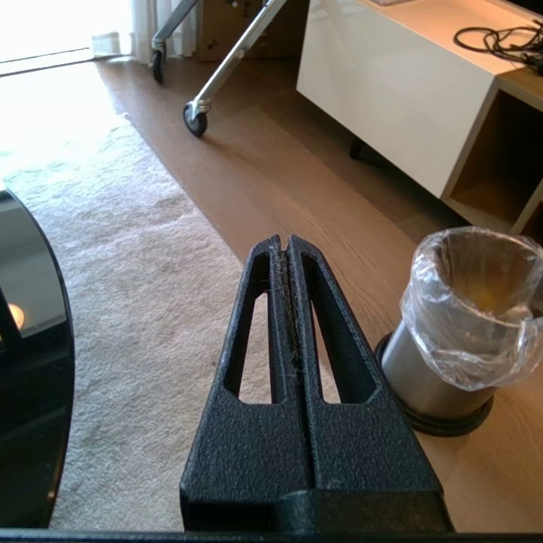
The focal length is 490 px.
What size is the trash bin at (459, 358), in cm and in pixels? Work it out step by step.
Physical span: about 36.7 cm
Opposite edges: (429, 433), (509, 235)
Apparent span = sqrt((509 - 429)^2 + (433 - 235)^2) = 214 px
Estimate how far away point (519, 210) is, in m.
1.123
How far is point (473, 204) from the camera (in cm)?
112.8
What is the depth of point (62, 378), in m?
0.408
